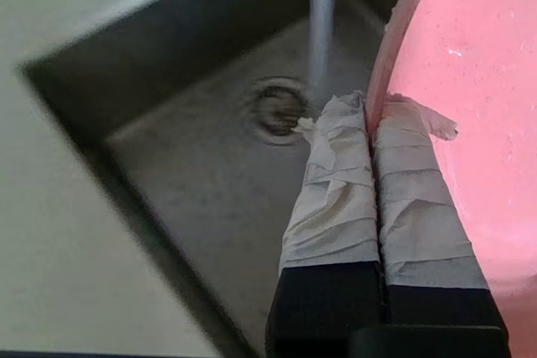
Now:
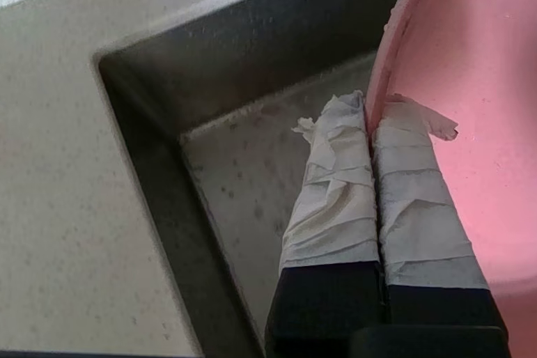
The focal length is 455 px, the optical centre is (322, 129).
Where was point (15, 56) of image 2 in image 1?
out of view
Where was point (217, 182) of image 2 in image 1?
[153, 177]
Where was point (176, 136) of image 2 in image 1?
[103, 137]
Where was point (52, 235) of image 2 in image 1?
[17, 239]
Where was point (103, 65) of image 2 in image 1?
[31, 74]
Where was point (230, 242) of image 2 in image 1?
[177, 230]
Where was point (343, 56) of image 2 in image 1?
[252, 43]
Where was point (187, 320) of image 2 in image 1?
[169, 286]
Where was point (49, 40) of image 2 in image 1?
out of view
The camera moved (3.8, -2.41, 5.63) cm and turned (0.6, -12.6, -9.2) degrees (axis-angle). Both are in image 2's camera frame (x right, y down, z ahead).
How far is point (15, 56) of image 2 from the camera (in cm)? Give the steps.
Match in image 1: out of view, so can't triangulate
Estimated depth ≈ 42.0 cm
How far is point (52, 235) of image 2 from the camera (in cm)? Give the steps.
Match in image 1: (17, 239)
Lens distortion: too large to triangulate
Estimated depth ≈ 35.6 cm
